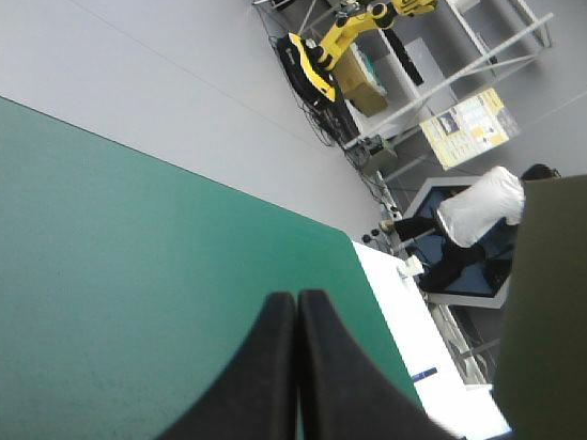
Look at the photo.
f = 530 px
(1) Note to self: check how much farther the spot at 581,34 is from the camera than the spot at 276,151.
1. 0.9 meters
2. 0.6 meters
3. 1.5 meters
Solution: 1
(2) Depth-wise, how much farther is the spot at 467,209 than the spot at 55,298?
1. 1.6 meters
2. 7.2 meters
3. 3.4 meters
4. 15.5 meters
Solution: 3
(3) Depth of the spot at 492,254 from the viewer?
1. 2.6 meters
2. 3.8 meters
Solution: 2
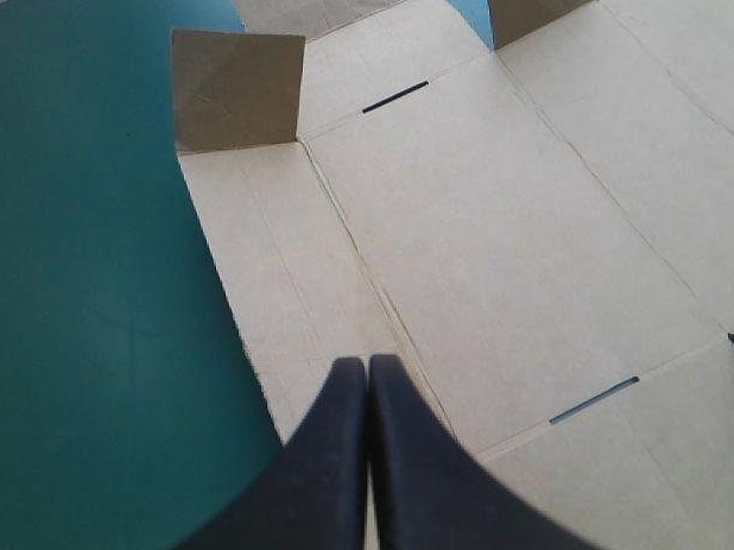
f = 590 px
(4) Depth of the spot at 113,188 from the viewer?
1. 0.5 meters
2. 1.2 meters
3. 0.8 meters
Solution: 1
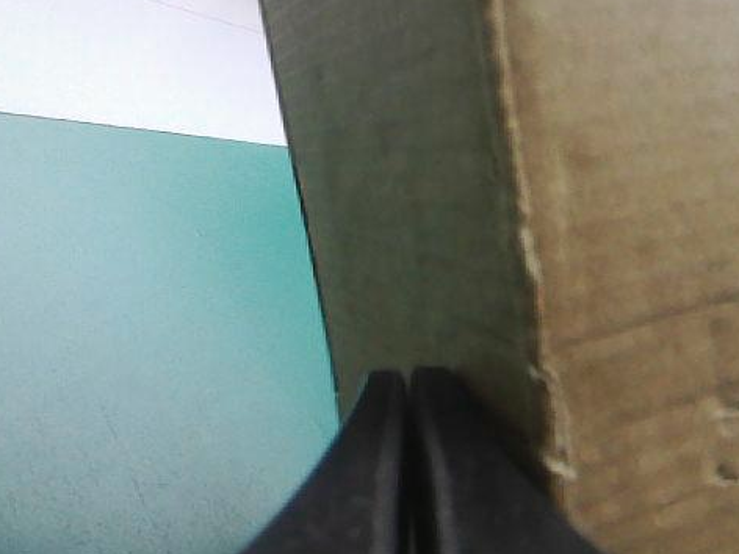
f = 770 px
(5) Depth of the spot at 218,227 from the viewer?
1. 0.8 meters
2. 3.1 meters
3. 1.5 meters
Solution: 1
